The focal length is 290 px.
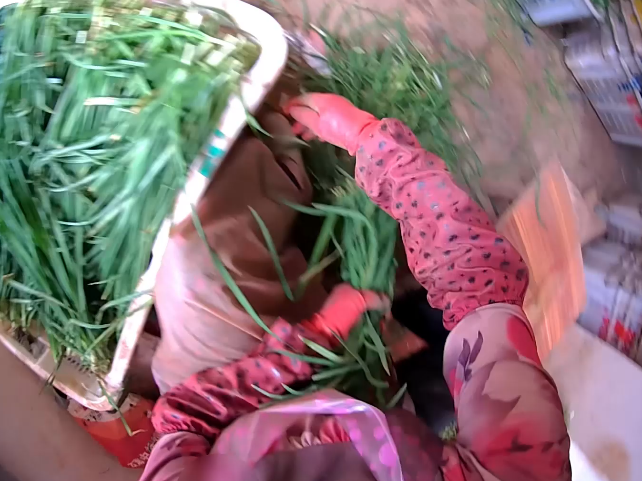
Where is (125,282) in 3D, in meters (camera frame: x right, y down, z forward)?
(-0.275, 0.056, 0.344)

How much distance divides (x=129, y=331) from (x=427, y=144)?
2.599ft

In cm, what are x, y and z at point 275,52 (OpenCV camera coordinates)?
(-4.9, -22.2, 28.9)

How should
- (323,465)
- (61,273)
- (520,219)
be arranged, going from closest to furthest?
(323,465) < (61,273) < (520,219)

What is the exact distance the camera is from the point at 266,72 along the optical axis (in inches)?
11.54

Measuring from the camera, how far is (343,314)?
37.6 cm

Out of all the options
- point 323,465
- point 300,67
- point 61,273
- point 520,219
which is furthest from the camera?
point 300,67

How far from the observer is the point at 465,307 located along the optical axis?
0.27m

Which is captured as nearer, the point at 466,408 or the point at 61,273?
the point at 466,408

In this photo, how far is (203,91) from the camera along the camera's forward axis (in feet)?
0.85

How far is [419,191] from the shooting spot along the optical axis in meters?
0.31

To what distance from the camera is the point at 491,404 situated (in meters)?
0.18

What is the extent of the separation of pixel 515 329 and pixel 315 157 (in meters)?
0.55

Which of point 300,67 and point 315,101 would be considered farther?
point 300,67

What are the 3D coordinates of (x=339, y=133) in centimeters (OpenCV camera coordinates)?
(2.4, -13.0, 34.0)

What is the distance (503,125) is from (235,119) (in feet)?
2.91

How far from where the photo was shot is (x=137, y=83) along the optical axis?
251mm

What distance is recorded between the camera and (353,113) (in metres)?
0.34

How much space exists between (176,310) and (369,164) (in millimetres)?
265

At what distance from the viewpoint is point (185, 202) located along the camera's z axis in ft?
1.00

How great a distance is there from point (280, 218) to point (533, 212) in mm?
531

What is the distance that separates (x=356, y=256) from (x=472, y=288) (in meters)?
0.21

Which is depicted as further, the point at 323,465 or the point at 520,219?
the point at 520,219
